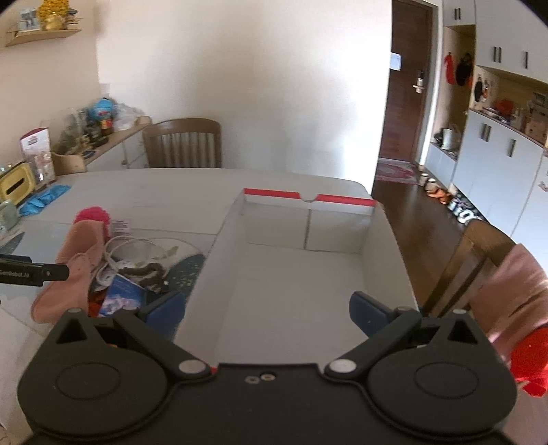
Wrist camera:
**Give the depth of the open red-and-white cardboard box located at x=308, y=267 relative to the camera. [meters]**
0.40 meters

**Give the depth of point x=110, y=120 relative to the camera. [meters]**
1.13 meters

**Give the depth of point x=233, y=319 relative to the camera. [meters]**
0.32 meters

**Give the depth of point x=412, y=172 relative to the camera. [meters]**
2.58 meters

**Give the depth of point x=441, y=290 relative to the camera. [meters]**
0.64 meters

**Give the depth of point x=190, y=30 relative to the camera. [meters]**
0.95 meters

